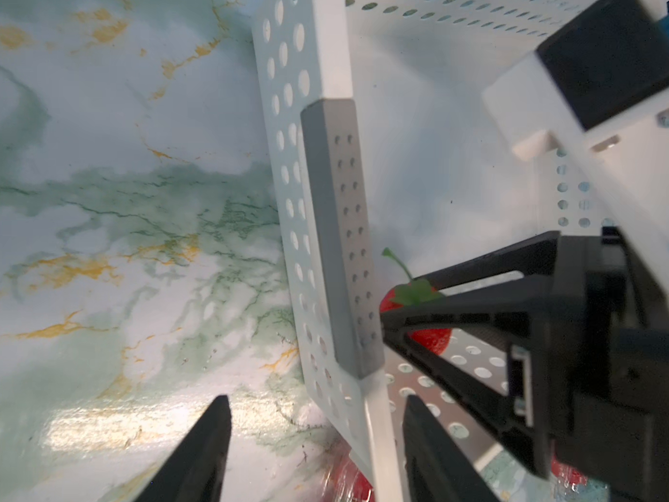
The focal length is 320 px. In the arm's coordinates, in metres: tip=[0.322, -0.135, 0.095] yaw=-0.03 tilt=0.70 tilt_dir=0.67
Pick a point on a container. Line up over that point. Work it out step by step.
Container: at (349, 499)
Going straight down, the gripper lands at: (222, 331)
Error right in the picture ≈ 0.070 m
Error up in the picture ≈ -0.102 m
Picture right, in the arm's axes = (cos(yaw), sin(yaw)) = (cos(-0.03), sin(-0.03)) = (1.000, -0.030)
Picture up, in the arm's axes = (-sin(yaw), cos(yaw)) = (0.030, 1.000)
Move = error right * picture right + error up * picture up = 0.070 * (1.000, -0.030) + (-0.102) * (0.030, 1.000) = (0.067, -0.104) m
Goal = tip + move = (0.322, -0.135) + (0.067, -0.104) = (0.389, -0.239) m
Length of the move = sqrt(0.067^2 + (-0.104)^2) = 0.124 m
Lined up to begin with (within 0.02 m)? 0.124 >= 0.02, so no
